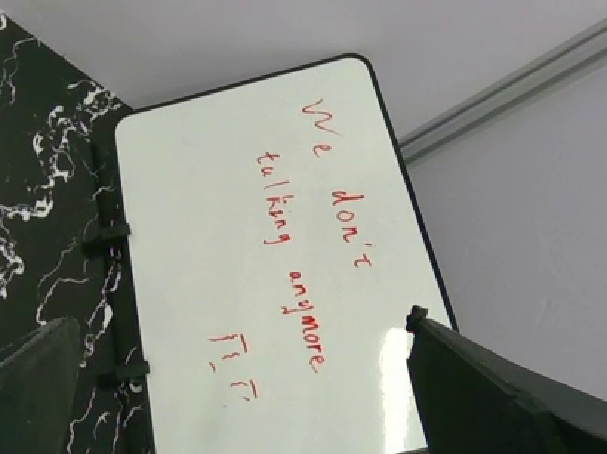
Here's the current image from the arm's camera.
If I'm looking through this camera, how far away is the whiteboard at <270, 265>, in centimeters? The whiteboard at <270, 265> sits about 57.2 cm away.
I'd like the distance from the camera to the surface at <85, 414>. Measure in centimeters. It's 50.1 cm away.
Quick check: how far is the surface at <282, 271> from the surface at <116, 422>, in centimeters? Looks like 21.3 cm.
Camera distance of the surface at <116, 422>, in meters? Somewhere near 0.522 m.
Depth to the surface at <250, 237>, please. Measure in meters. About 0.585 m from the camera.
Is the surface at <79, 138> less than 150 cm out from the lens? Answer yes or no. yes
